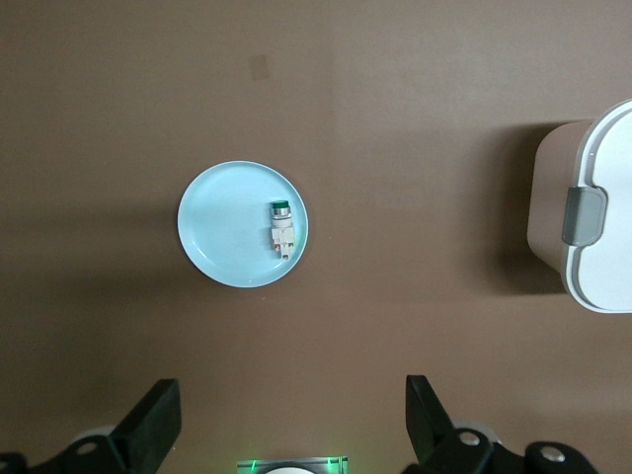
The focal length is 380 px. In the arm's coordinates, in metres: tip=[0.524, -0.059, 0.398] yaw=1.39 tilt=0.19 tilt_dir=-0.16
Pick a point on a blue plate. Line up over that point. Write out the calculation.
Blue plate: pixel (224, 216)
Spot straight below the gripper: (310, 207)
Error right in the image ≈ -0.123 m
Error up in the image ≈ -0.009 m
Image right, in the arm's axes = (cos(yaw), sin(yaw)) = (cos(1.39), sin(1.39)) = (0.180, 0.984)
Image up, in the arm's axes = (-sin(yaw), cos(yaw)) = (-0.984, 0.180)
Move = error right × image right + error up × image up = -0.123 × (0.180, 0.984) + (-0.009) × (-0.984, 0.180) = (-0.013, -0.123) m
Goal = tip + move = (0.524, -0.059) + (-0.013, -0.123) = (0.511, -0.182) m
Distance to move = √((-0.013)² + (-0.123)²) = 0.124 m
Lined up already (within 0.02 m)? 0.124 ≥ 0.02, so no
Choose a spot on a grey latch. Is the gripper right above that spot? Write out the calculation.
Grey latch: pixel (585, 216)
Spot straight below the gripper: (310, 207)
Error right in the image ≈ 0.298 m
Error up in the image ≈ 0.013 m, ignoring height (the point only appears below the landing spot because of the viewpoint)
Image right, in the arm's axes = (cos(yaw), sin(yaw)) = (cos(1.39), sin(1.39)) = (0.180, 0.984)
Image up, in the arm's axes = (-sin(yaw), cos(yaw)) = (-0.984, 0.180)
Move = error right × image right + error up × image up = 0.298 × (0.180, 0.984) + 0.013 × (-0.984, 0.180) = (0.041, 0.296) m
Goal = tip + move = (0.524, -0.059) + (0.041, 0.296) = (0.565, 0.237) m
Distance to move = √(0.041² + 0.296²) = 0.299 m
Lined up (within 0.02 m)? 0.299 ≥ 0.02, so no
